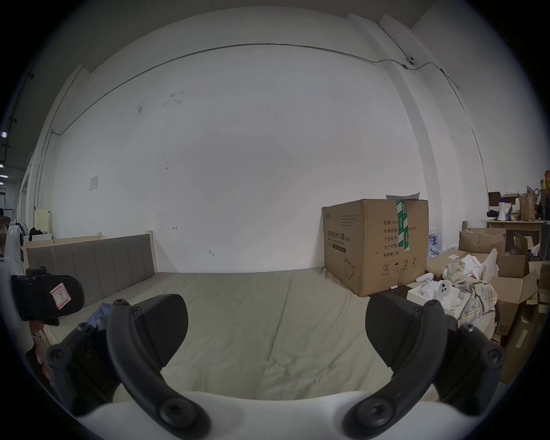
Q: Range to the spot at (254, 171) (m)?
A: 1.276 m
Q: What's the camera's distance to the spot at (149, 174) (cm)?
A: 120.9 cm
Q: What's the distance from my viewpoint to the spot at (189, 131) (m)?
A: 1.233 m
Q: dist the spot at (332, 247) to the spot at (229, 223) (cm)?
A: 81.5 cm
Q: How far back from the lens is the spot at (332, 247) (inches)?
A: 44.5 in
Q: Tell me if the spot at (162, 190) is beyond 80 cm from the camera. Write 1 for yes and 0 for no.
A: 1
